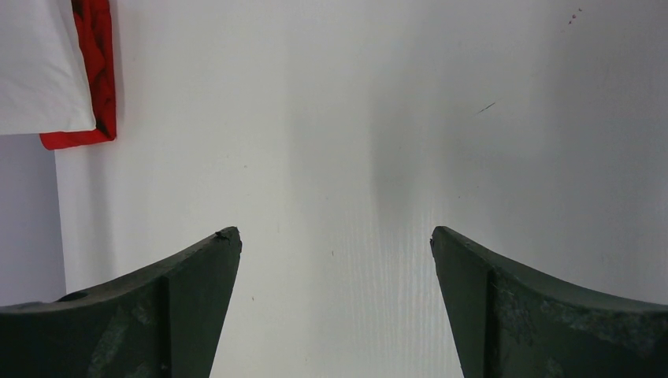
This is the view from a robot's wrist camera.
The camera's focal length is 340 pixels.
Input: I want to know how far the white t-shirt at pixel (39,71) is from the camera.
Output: 15.7 inches
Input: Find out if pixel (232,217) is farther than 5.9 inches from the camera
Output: yep
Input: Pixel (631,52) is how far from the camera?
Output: 6.9 inches
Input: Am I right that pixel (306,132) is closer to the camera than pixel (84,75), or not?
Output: yep
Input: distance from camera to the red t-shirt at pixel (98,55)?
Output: 18.6 inches
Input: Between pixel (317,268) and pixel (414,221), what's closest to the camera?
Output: pixel (414,221)
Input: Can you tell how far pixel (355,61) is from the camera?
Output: 10.4 inches
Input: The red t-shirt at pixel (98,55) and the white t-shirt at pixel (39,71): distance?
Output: 3.5 inches
